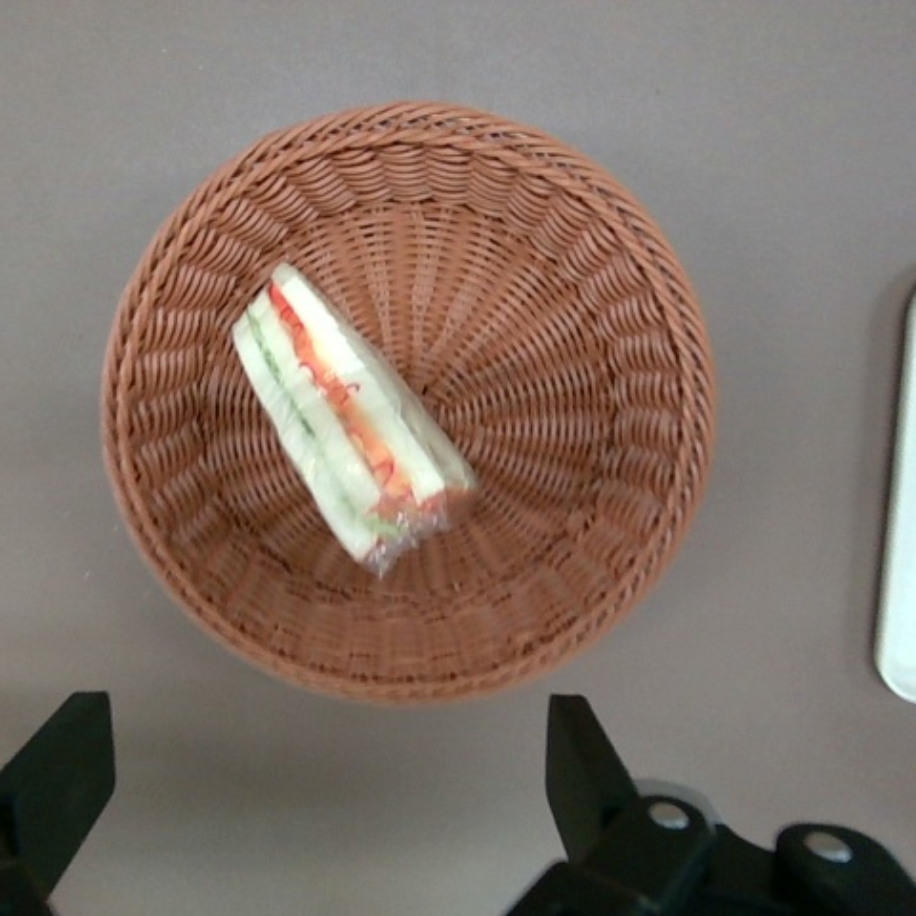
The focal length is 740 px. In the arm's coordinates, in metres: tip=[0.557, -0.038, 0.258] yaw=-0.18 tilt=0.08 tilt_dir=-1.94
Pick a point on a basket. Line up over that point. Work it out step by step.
Basket: pixel (506, 275)
Going straight down, the gripper lands at: (362, 523)
Gap right in the picture ≈ 0.069 m
Gap up in the picture ≈ 0.093 m
Picture right, in the arm's axes = (cos(yaw), sin(yaw)) = (cos(-0.18), sin(-0.18)) = (0.984, -0.179)
Picture up, in the arm's axes = (-sin(yaw), cos(yaw)) = (0.179, 0.984)
Move = gap right × picture right + gap up × picture up = 0.069 × (0.984, -0.179) + 0.093 × (0.179, 0.984) = (0.085, 0.079) m
Target = tip + move = (0.557, -0.038) + (0.085, 0.079) = (0.642, 0.041) m
Distance to move = √(0.085² + 0.079²) = 0.116 m
Lined up to begin with (within 0.02 m)? 0.116 ≥ 0.02, so no
